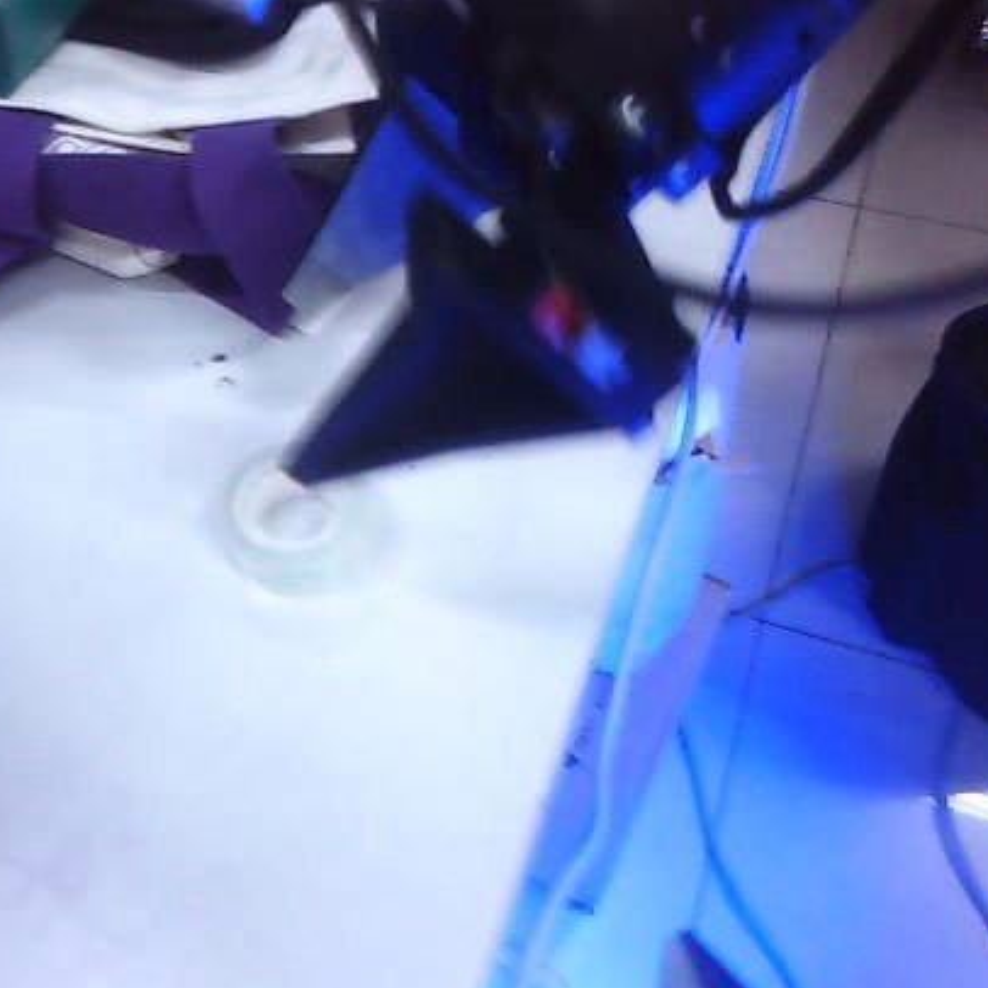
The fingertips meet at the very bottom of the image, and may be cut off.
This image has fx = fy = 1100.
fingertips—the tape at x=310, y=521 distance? Around 25.8 centimetres to the tape at x=310, y=521.
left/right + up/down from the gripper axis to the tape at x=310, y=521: Move the gripper 0.3 centimetres left and 9.6 centimetres down.
